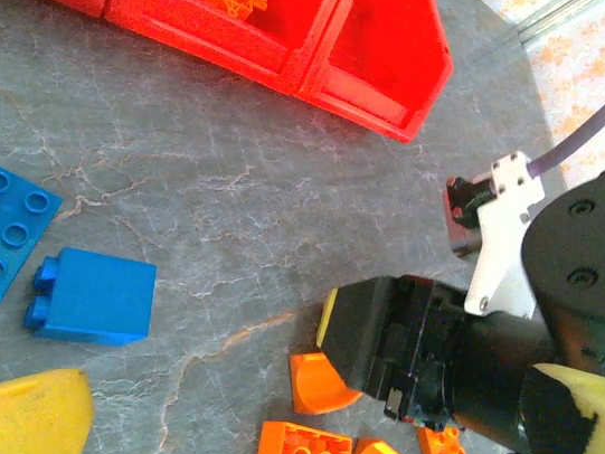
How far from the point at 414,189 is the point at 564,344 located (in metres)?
0.29

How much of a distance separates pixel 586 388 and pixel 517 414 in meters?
0.10

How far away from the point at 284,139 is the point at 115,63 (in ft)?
0.39

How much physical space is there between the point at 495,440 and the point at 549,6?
0.82 metres

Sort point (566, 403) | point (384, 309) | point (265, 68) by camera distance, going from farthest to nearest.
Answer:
1. point (265, 68)
2. point (384, 309)
3. point (566, 403)

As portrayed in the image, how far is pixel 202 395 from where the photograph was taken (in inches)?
8.66

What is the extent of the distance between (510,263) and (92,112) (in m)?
0.22

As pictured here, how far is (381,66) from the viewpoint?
1.277 ft

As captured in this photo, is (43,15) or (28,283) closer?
(28,283)

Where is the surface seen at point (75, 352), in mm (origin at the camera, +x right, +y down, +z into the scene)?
(-100, 55, 190)

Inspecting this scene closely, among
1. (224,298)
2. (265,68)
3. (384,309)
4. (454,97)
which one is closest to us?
(384,309)

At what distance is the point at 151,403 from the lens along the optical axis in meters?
0.20

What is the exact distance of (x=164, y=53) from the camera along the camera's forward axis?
27.1cm

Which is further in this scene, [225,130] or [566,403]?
[225,130]

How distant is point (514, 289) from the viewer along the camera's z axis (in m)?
0.20

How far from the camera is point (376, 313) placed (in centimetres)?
21.9

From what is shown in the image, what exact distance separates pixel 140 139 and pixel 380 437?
23.6 cm

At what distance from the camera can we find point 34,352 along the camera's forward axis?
0.18 m

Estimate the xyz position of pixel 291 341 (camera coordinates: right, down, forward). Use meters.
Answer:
(-0.007, 0.069, 0.264)

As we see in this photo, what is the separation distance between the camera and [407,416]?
0.611 ft

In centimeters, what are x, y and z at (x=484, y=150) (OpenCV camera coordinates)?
(21.6, -9.1, 52.1)

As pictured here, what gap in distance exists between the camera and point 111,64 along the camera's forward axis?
0.24m

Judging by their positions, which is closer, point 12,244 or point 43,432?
point 43,432
